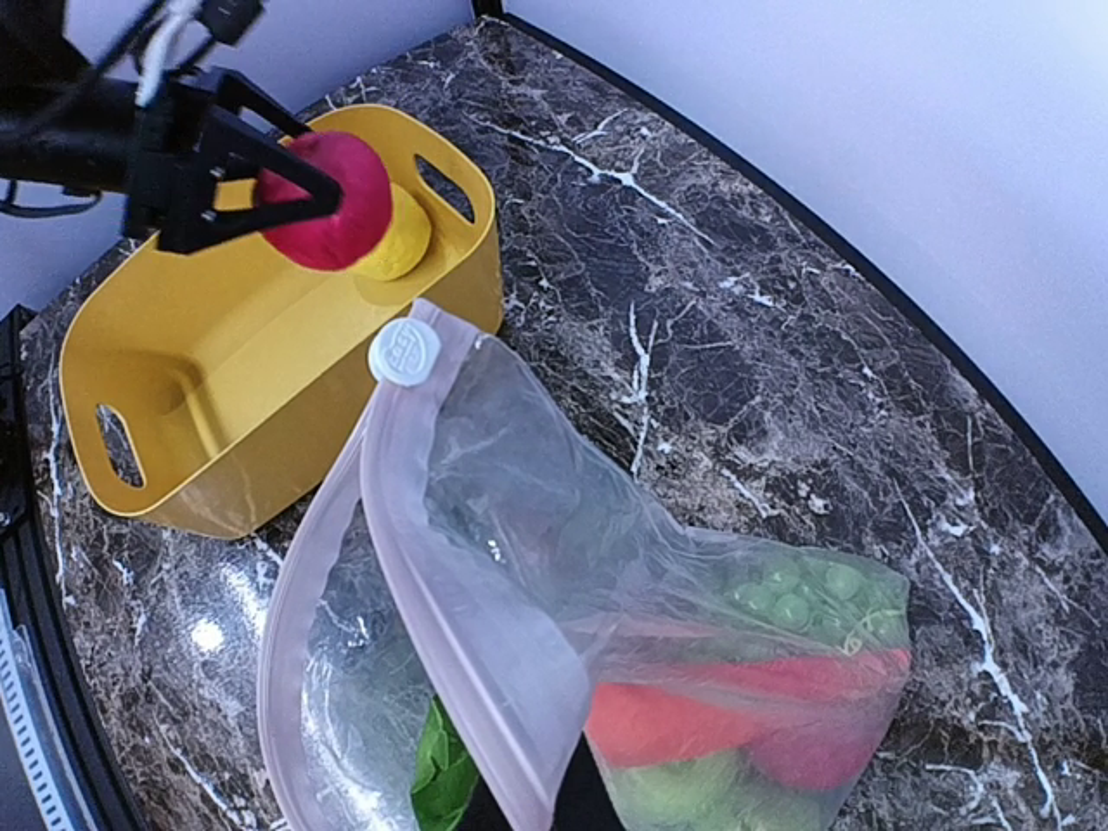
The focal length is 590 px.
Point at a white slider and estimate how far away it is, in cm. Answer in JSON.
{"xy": [402, 352], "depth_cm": 13.4}
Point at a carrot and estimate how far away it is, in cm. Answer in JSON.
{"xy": [727, 695], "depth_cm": 29.8}
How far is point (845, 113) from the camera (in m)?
0.364
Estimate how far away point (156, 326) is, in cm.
40.4
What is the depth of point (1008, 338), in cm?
34.5
